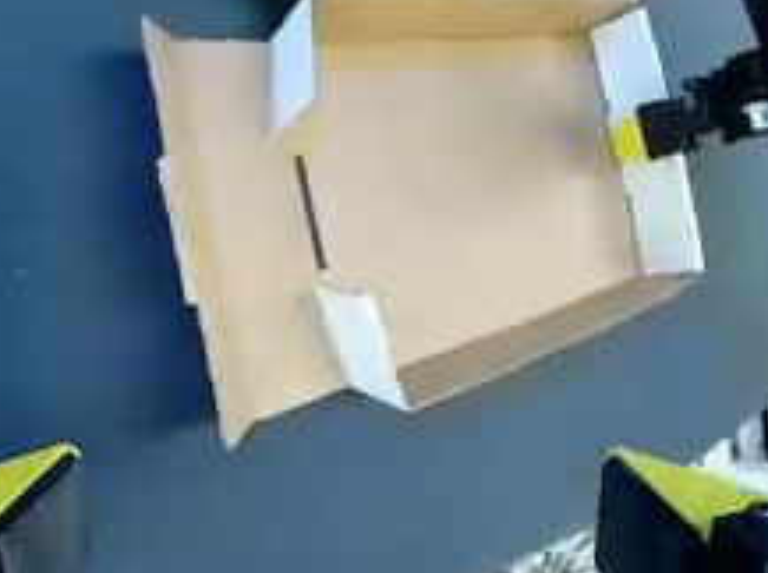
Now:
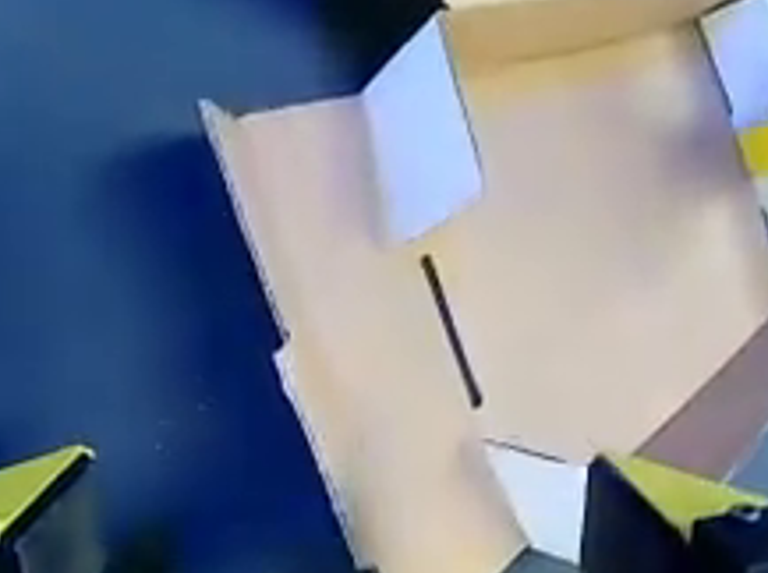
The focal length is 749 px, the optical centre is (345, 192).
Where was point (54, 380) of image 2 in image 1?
[29, 187]
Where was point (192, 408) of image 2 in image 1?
[113, 224]
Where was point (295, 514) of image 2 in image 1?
[171, 314]
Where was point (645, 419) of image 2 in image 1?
[469, 330]
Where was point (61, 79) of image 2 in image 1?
[67, 5]
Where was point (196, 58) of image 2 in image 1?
[157, 4]
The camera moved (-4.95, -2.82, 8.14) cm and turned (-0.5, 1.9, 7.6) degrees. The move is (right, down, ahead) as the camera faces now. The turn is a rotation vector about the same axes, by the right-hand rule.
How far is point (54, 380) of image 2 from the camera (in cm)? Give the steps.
Same point in image 1: (29, 187)
Lens distortion: too large to triangulate
Estimated depth: about 14.2 cm
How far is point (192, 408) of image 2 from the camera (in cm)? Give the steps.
Same point in image 1: (113, 224)
Lens distortion: too large to triangulate
Estimated depth: about 15.6 cm
